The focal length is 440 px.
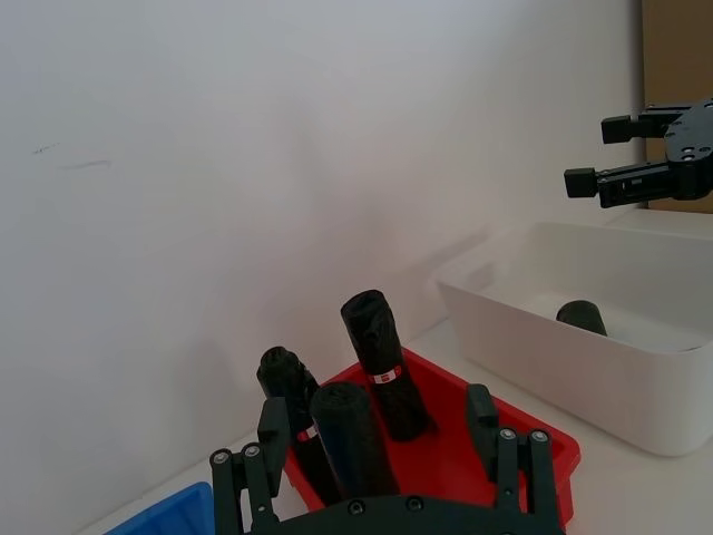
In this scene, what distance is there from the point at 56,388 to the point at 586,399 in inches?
19.64

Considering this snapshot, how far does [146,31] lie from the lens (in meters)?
0.411

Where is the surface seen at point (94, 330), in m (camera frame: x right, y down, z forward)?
(-0.262, 0.069, 0.433)

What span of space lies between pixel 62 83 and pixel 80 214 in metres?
0.117

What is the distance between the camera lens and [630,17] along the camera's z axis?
2.400 ft

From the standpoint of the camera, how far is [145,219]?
1.439 feet

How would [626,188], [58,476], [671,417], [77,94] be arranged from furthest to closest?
[58,476], [77,94], [671,417], [626,188]

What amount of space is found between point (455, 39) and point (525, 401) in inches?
18.04

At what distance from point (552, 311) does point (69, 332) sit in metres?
0.561

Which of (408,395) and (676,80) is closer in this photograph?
(408,395)

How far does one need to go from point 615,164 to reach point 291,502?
0.757m

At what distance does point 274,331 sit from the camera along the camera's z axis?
1.738 ft

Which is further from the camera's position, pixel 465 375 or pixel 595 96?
pixel 595 96

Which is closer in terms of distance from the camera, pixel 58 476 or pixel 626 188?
pixel 626 188

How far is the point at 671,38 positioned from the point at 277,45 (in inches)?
24.68

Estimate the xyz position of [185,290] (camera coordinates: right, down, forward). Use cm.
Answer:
(-18.5, 3.1, 47.0)

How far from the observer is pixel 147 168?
1.416 feet

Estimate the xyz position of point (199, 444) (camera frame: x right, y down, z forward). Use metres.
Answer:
(-0.185, 0.213, 0.509)

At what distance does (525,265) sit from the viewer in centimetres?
60.6

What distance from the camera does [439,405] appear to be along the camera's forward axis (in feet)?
1.445

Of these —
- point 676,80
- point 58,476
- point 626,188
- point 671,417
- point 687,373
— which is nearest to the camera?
point 626,188

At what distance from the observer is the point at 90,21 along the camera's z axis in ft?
1.277

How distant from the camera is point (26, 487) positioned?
42.8 centimetres
